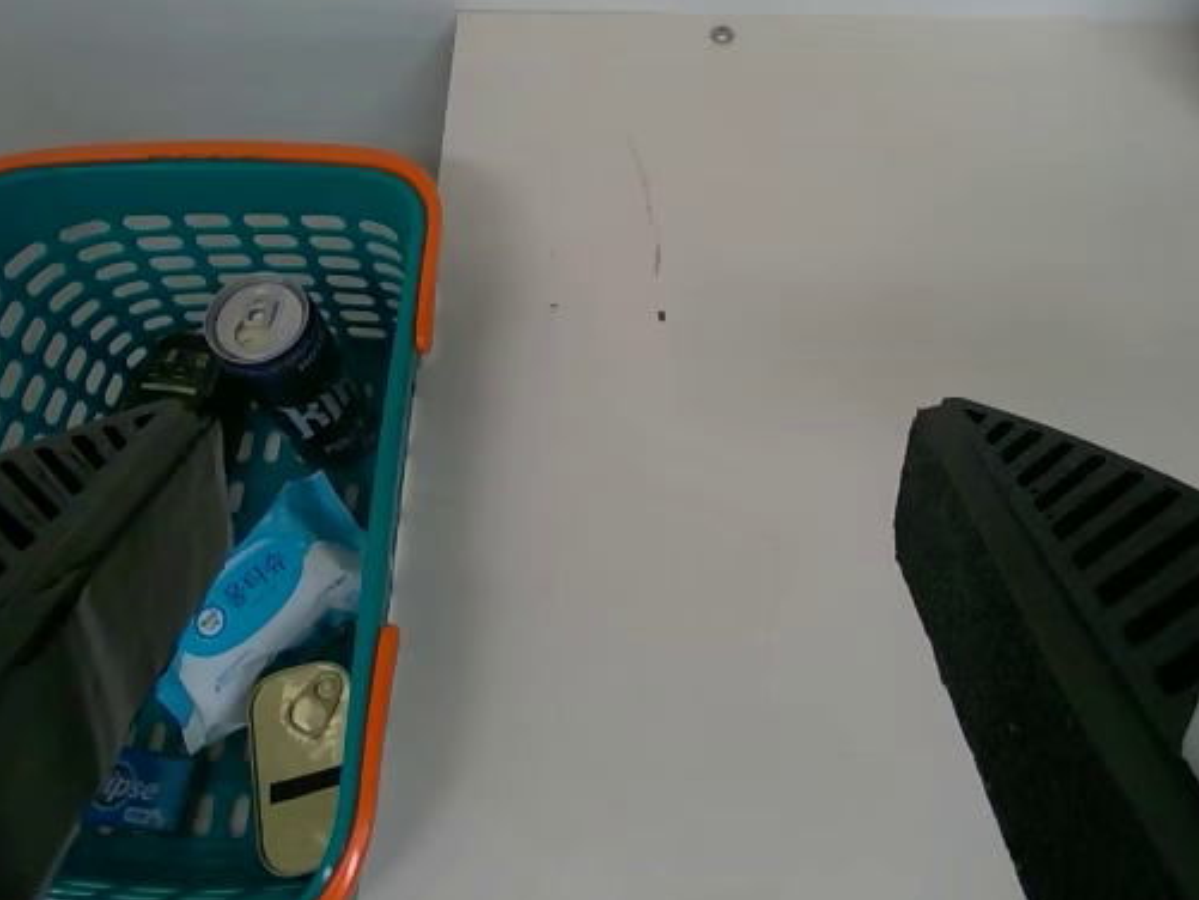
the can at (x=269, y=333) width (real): 5 cm
